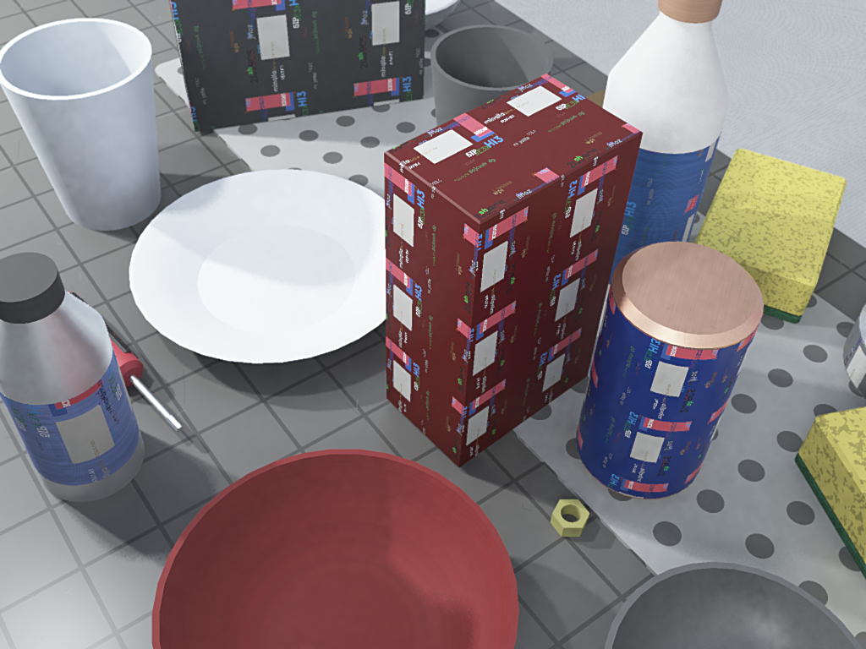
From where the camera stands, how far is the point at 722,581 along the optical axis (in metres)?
0.42

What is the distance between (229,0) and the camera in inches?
24.49

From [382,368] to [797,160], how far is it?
6.347 feet

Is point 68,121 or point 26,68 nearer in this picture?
point 68,121

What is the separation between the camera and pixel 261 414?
0.52 meters

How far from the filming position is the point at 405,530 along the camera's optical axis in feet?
1.48

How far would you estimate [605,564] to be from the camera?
0.46 metres

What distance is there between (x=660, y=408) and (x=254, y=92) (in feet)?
1.29

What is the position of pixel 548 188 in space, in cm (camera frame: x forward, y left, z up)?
(39.0, -4.7, 5.6)

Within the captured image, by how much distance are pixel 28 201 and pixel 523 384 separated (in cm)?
36.5

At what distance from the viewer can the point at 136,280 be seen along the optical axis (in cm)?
55.1

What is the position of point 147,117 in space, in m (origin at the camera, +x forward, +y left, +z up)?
(0.575, 0.172, 0.125)

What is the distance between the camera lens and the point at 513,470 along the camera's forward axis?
1.627 feet

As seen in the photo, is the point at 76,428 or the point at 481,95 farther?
the point at 481,95

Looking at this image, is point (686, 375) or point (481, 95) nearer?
point (686, 375)

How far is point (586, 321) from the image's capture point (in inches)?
19.40

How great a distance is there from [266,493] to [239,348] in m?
0.11
